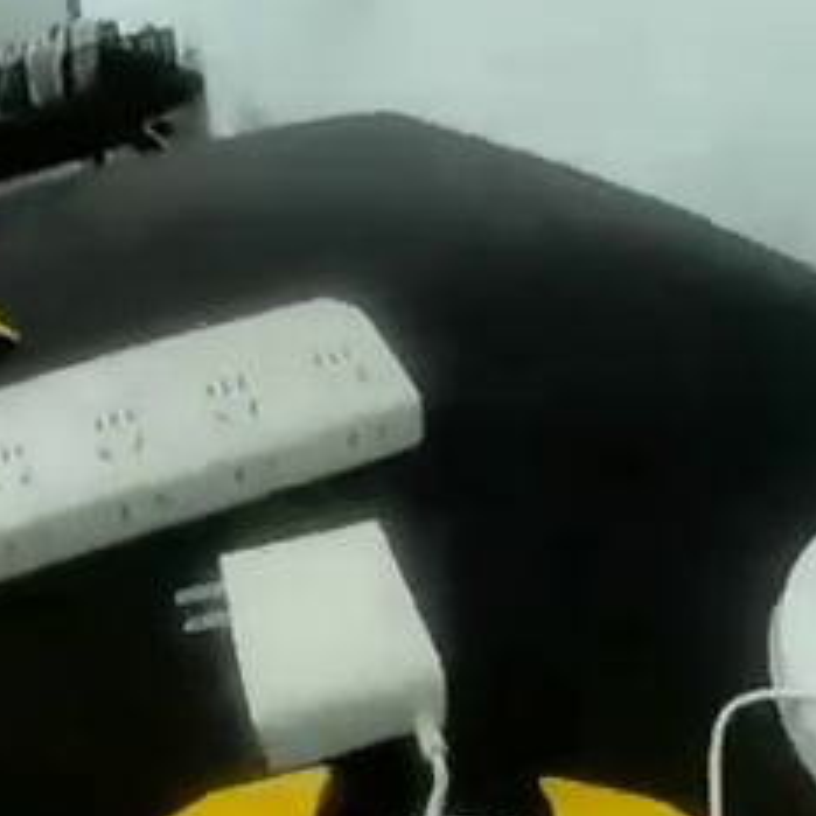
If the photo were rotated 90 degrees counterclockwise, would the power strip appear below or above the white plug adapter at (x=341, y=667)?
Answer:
Below
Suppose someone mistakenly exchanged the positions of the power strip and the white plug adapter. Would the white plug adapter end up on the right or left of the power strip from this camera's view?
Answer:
Left
